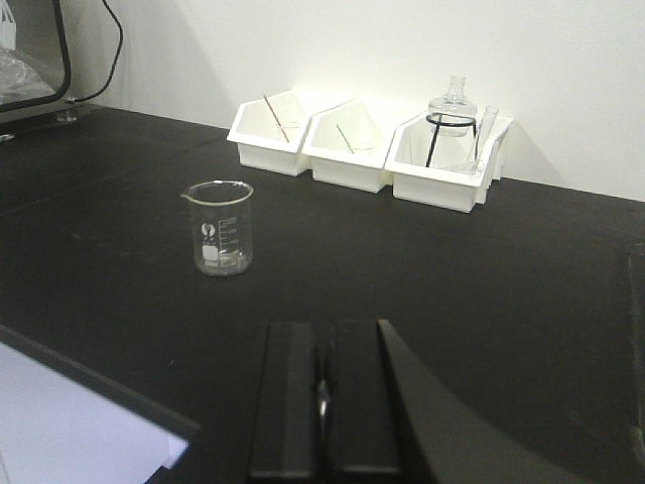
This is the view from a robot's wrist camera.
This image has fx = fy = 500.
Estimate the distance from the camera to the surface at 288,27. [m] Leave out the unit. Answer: 1.039
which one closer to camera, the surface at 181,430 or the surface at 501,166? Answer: surface at 181,430
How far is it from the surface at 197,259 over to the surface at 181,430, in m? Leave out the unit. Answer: 0.237
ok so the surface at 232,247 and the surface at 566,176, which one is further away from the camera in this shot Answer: surface at 566,176
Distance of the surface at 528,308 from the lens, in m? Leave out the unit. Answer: 0.549
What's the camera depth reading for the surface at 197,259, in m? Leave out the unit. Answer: 0.594
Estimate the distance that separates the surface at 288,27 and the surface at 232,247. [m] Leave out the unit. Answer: 0.638
